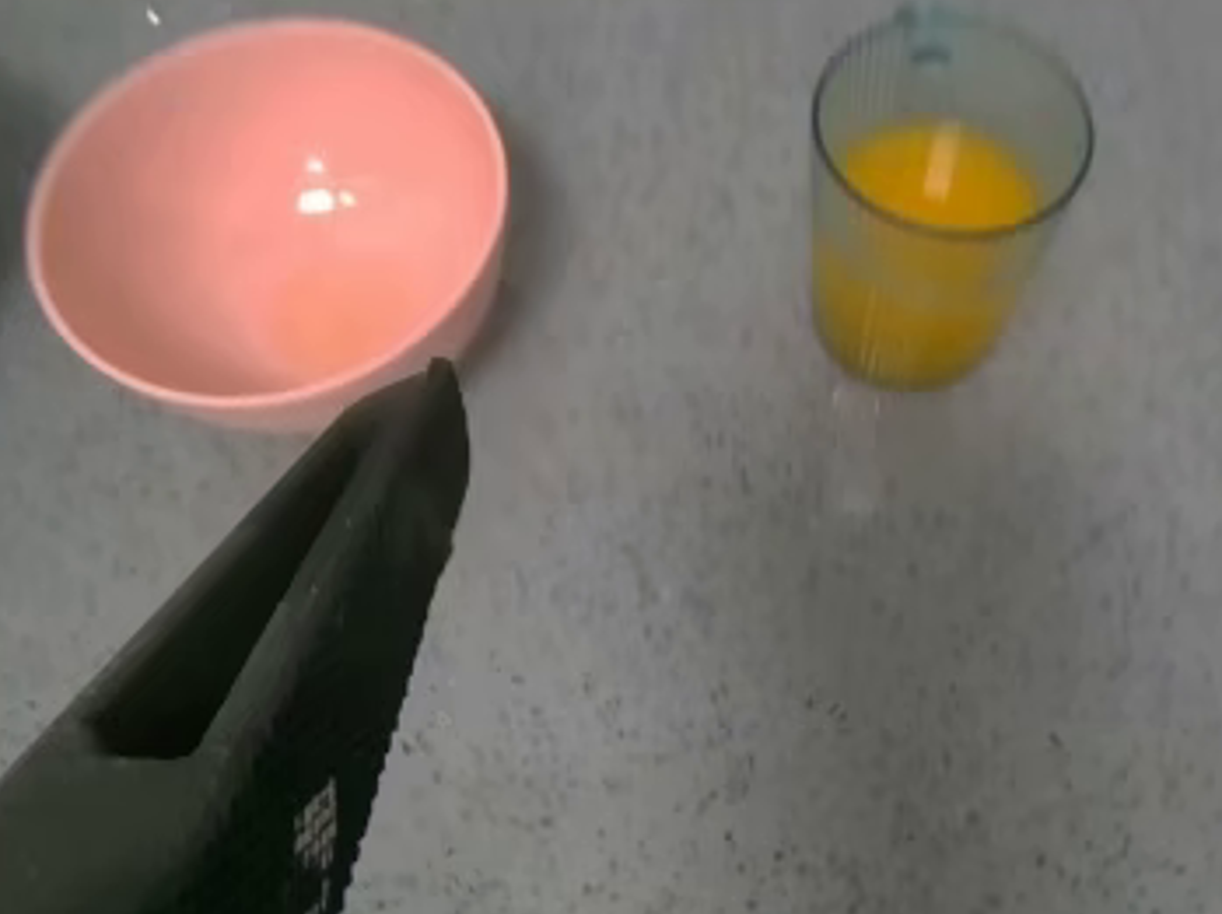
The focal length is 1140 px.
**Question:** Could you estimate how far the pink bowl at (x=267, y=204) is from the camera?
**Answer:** 415 millimetres

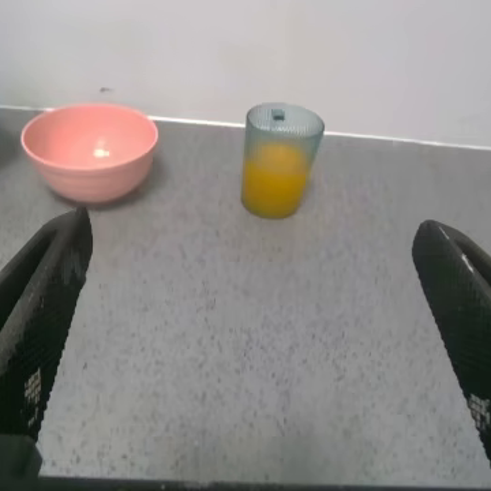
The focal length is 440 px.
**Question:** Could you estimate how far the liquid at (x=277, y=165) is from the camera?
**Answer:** 466 millimetres

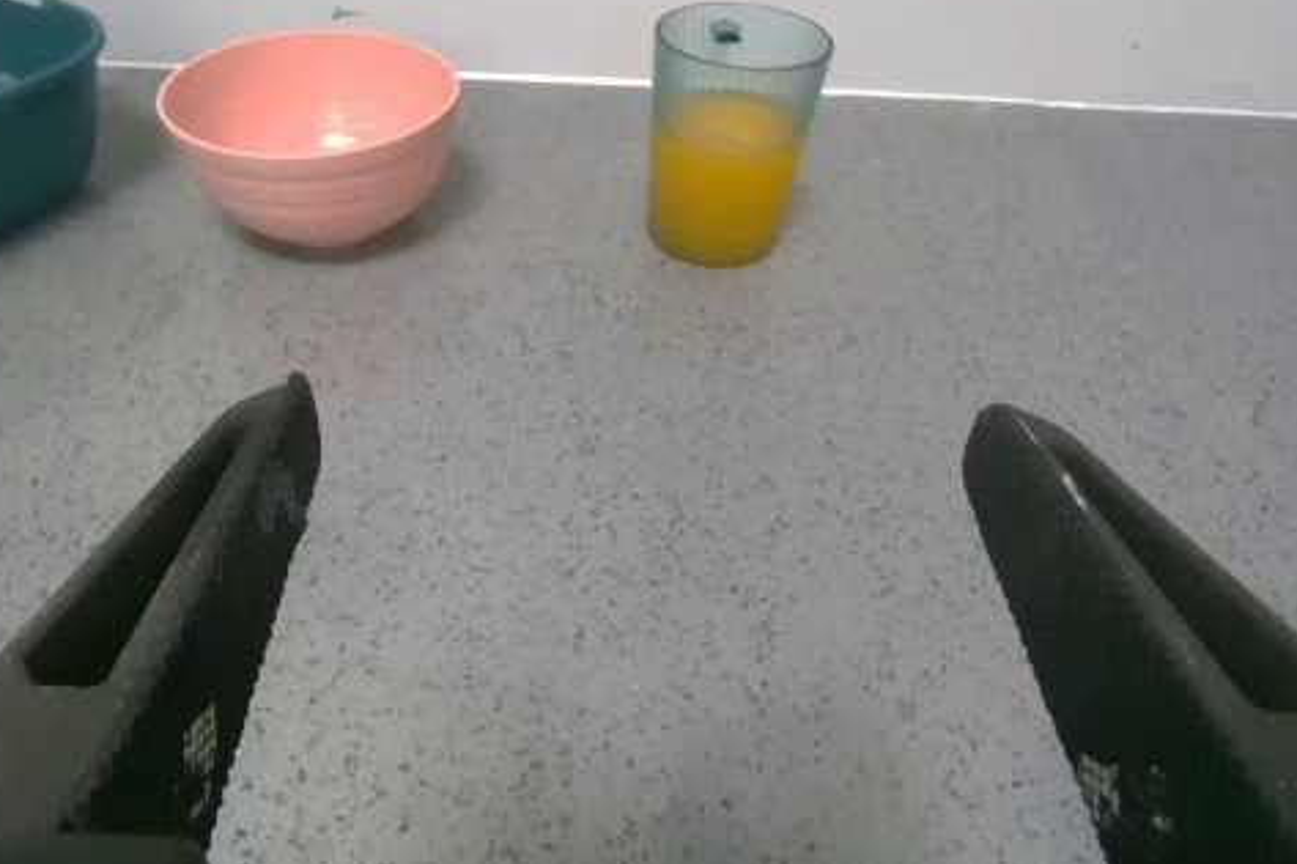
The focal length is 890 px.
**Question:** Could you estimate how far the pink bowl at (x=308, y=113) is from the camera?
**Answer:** 509 millimetres

